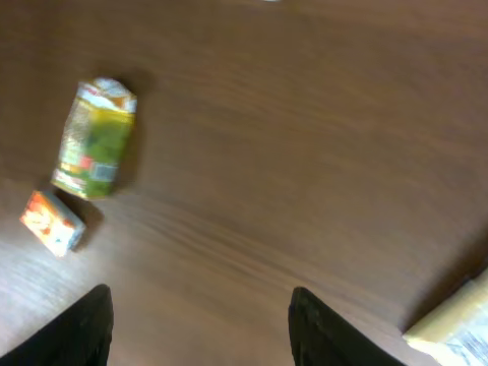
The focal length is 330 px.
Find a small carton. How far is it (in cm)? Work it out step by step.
Pixel: (102, 116)
Edge pixels: (75, 194), (114, 80)
Span in pixels = √((114 - 75)² + (194 - 80)²) = 120 px
Real span ≈ 13.9 cm
Distance from the camera = focal length × real span / span in pixels = 330 × 13.9 / 120 = 38.2 cm
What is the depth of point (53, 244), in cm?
41.7
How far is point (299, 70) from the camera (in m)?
0.332
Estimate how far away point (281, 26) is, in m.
0.338
